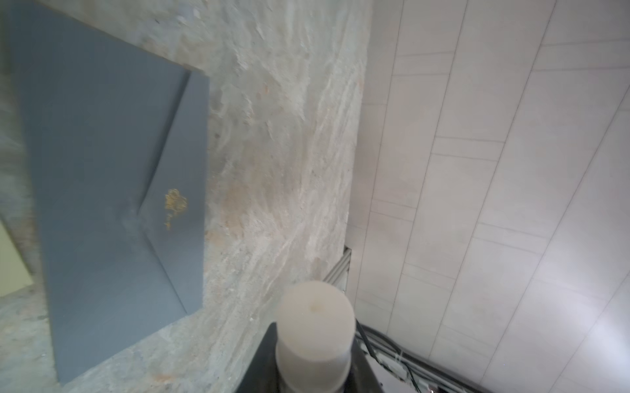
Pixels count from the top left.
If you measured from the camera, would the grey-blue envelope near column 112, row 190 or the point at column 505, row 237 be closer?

grey-blue envelope near column 112, row 190

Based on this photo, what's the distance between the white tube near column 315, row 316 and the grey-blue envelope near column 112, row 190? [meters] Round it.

0.17

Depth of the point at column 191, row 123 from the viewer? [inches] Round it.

7

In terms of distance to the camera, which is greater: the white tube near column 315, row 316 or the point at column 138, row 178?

point at column 138, row 178

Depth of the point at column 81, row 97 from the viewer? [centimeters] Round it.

13

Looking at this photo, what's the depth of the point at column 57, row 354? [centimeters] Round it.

15

